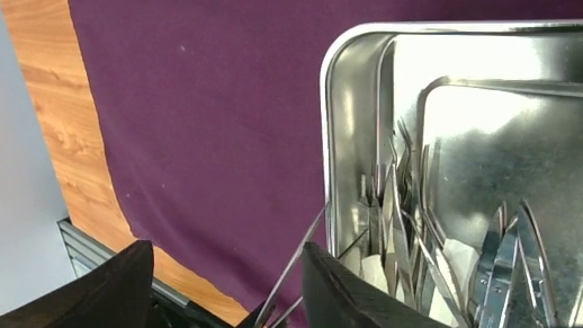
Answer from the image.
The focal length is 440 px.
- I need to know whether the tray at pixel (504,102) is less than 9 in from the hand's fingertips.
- Yes
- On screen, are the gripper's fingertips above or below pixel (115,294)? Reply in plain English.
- In the image, the gripper's fingertips are above pixel (115,294).
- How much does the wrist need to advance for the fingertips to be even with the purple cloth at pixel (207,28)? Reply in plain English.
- Depth-wise, along the approach, the purple cloth at pixel (207,28) lies in front of the fingers by 21.7 cm.
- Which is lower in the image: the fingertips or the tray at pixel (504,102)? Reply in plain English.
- In the image, the fingertips appear lower than the tray at pixel (504,102).
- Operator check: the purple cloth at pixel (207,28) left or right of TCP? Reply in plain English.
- In the photo, the purple cloth at pixel (207,28) is found to the left of the gripper.
